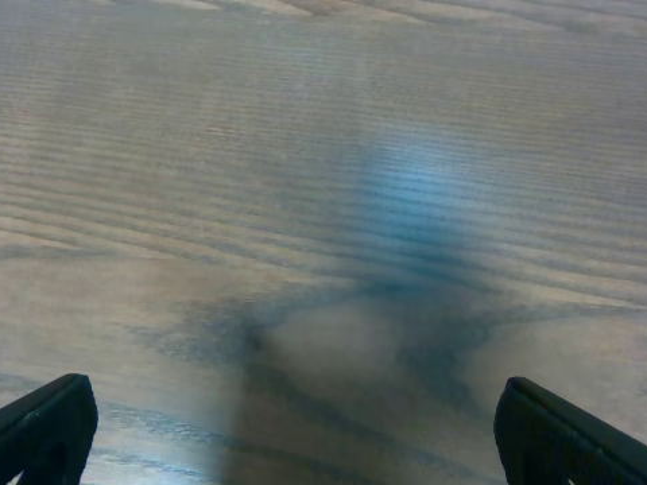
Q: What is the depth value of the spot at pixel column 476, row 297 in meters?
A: about 0.208 metres
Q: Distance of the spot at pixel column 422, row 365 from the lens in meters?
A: about 0.193 metres
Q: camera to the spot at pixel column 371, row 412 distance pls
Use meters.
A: about 0.184 metres
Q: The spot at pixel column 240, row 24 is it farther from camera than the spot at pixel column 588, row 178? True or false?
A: true
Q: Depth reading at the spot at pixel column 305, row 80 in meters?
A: about 0.265 metres
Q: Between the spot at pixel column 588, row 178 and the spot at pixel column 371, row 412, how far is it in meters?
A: about 0.167 metres
